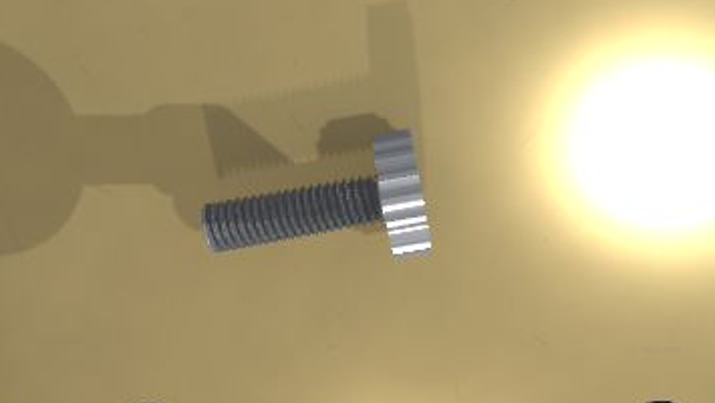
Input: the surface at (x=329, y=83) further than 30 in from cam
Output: Nope
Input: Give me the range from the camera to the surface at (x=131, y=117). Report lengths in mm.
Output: The depth is 272 mm.
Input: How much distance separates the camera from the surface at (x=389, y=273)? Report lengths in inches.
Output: Maybe 11.1 in.
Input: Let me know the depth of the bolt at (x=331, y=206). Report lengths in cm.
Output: About 24.1 cm.
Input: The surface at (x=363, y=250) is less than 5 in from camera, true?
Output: Nope
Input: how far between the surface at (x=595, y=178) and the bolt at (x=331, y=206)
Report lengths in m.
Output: About 0.113 m, straight-line.
